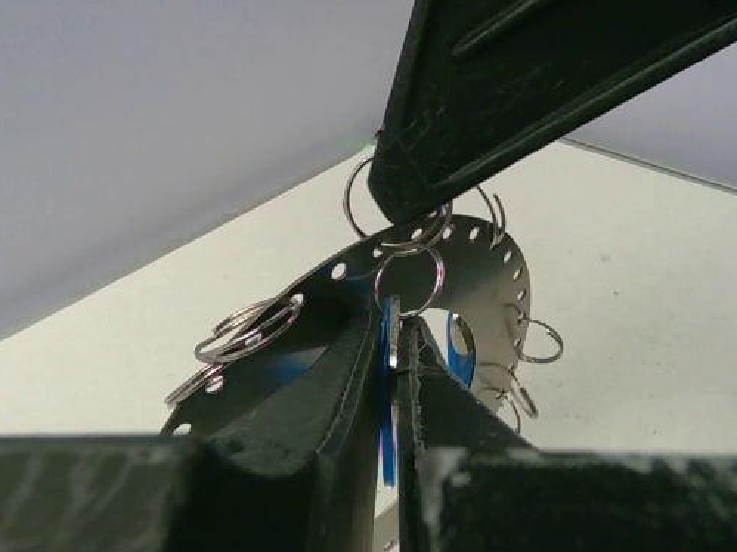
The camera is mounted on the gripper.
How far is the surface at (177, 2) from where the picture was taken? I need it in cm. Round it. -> 67 centimeters.
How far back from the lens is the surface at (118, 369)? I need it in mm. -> 596 millimeters.
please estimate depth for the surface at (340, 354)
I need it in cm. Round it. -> 11 centimeters.
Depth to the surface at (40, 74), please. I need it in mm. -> 620 millimeters.
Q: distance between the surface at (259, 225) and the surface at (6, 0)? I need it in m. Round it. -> 0.32 meters.
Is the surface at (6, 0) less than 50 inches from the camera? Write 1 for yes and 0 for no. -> 1
